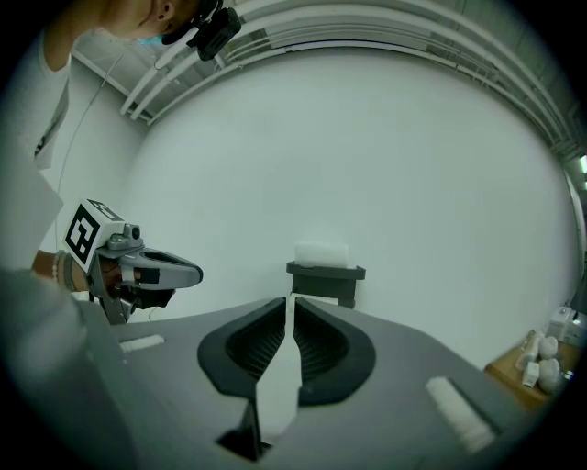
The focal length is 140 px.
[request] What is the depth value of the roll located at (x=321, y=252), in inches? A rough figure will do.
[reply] Somewhere near 10 inches.
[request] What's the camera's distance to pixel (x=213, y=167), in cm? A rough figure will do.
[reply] The camera is 51 centimeters from pixel (x=213, y=167).
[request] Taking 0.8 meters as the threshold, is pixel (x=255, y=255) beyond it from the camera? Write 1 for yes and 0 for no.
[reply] 0
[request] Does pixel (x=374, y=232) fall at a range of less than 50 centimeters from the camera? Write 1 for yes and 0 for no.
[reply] 1
